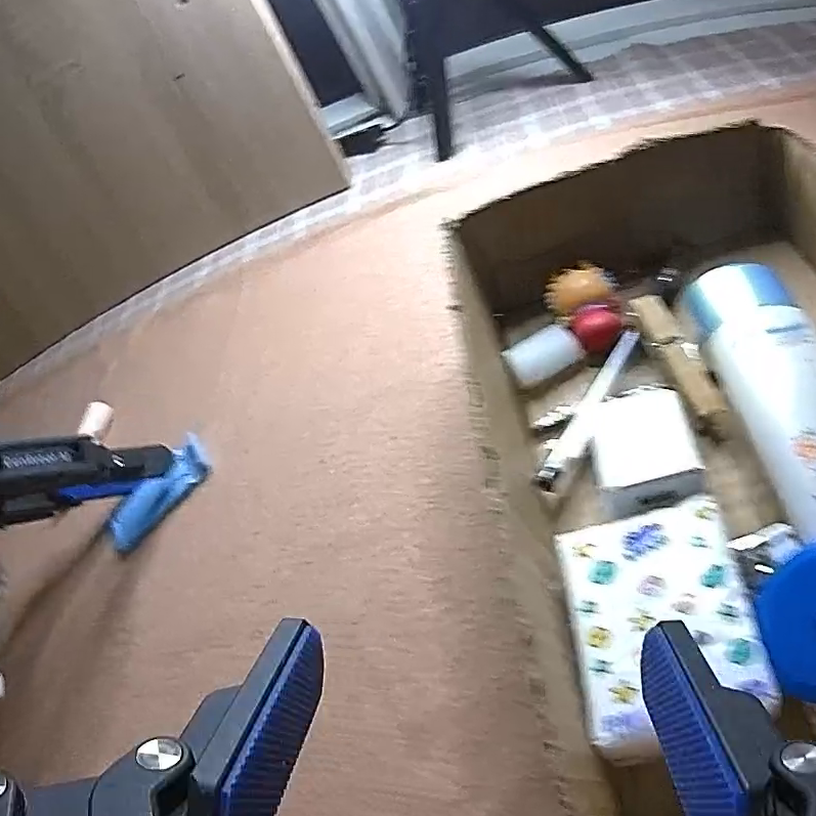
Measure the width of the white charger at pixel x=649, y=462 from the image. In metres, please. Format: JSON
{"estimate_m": 0.036}

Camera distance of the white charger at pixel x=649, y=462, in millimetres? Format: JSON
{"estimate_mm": 206}

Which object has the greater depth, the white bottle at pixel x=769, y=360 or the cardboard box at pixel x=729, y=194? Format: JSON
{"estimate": "cardboard box"}

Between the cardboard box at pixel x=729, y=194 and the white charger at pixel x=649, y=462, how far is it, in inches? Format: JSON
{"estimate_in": 6.3}

